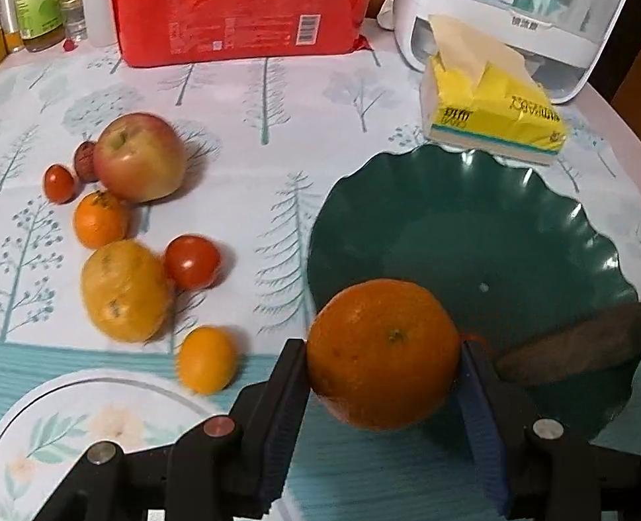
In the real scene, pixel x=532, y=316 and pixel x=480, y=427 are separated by 19 centimetres, point to point.
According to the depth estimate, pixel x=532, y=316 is 25 centimetres from the camera.
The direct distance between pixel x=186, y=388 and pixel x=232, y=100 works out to 27 centimetres.
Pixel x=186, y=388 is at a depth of 21 centimetres.
